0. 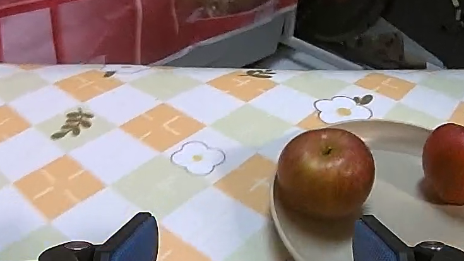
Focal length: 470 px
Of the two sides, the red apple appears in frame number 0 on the right.
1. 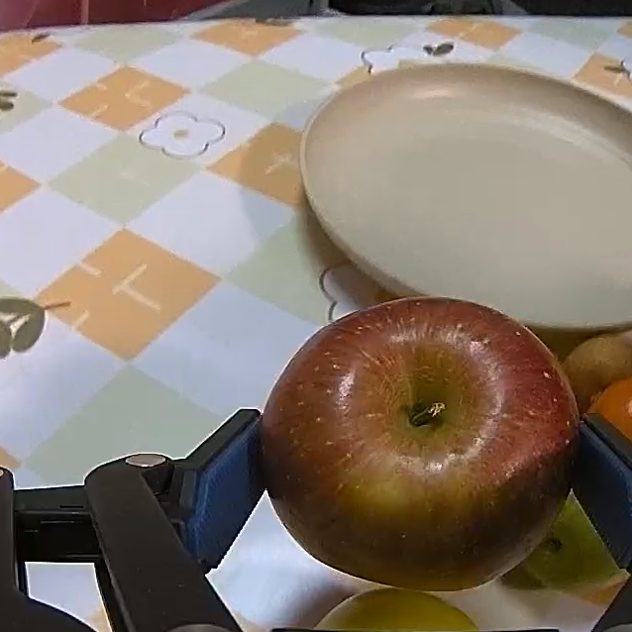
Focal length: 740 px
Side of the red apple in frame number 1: right.
